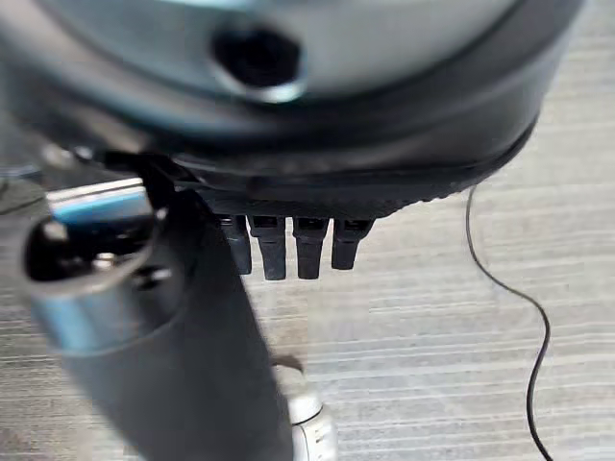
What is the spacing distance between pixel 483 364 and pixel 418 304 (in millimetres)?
165

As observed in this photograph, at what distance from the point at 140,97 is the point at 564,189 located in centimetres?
80.9

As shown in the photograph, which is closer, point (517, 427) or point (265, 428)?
point (265, 428)

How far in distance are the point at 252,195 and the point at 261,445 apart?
0.068 metres

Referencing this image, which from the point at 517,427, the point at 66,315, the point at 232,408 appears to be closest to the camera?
the point at 66,315

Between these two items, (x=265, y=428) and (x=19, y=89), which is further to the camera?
(x=265, y=428)

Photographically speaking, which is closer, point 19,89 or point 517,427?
point 19,89

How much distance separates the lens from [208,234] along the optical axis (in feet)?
0.195

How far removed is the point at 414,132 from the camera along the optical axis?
6.1 cm

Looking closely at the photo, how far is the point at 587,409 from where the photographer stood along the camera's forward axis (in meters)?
0.540

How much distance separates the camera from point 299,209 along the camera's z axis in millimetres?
84

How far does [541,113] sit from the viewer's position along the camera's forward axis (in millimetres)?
650

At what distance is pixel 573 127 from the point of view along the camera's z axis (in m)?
0.632

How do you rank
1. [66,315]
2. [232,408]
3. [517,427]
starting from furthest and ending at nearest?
1. [517,427]
2. [232,408]
3. [66,315]

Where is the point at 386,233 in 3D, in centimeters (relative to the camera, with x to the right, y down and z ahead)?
(18.6, -1.6, 67.0)

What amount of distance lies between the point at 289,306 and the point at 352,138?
25.60 inches

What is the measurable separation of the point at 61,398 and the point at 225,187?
0.965m

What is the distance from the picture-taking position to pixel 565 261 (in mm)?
588

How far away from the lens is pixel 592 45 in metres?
0.652

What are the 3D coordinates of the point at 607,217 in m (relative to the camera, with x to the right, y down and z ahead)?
(0.614, -0.048, 0.585)

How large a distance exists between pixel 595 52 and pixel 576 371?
70.6 centimetres

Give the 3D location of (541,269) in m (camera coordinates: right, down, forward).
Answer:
(0.481, 0.058, 0.595)

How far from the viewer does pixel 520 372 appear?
573 millimetres
